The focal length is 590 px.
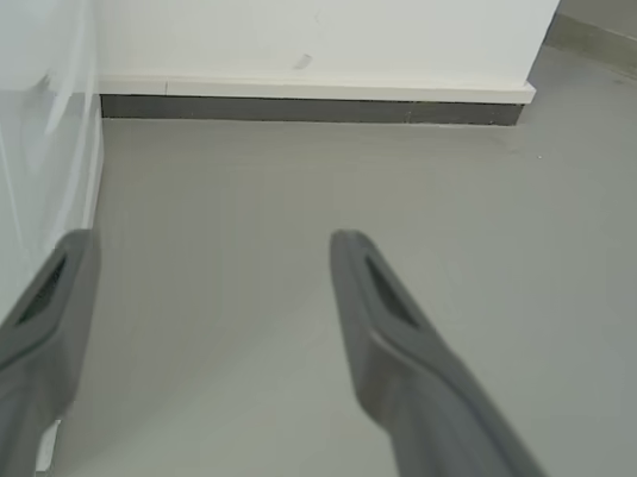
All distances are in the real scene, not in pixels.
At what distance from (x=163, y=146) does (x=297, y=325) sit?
38.2 centimetres

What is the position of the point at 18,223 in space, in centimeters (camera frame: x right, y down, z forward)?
(-18.5, -0.9, 33.9)

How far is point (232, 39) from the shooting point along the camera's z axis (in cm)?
86.0

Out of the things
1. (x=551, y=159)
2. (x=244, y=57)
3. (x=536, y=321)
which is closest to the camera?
(x=536, y=321)

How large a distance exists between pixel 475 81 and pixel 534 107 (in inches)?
7.31

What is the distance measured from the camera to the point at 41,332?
80mm

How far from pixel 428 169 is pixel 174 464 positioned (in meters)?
0.589

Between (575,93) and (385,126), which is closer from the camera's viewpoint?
(385,126)

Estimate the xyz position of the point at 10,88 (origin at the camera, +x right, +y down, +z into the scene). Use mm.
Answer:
(-182, -90, 320)

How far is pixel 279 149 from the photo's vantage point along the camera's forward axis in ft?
3.001

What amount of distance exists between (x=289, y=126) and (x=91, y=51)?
1.215ft

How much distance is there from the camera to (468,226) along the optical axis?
845 mm

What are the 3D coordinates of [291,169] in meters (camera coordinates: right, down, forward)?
(-0.041, -0.104, 0.881)

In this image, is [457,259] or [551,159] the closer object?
[457,259]

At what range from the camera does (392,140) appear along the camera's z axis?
3.214 feet

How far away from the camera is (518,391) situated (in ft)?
2.155

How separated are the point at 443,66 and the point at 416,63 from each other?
45 mm

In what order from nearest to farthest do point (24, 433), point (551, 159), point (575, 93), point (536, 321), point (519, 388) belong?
point (24, 433)
point (519, 388)
point (536, 321)
point (551, 159)
point (575, 93)

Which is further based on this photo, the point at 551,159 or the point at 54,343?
the point at 551,159

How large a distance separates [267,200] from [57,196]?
1.233 feet

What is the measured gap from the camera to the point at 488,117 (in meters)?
1.037

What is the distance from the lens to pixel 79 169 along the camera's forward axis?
0.592m

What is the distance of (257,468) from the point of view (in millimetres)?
541
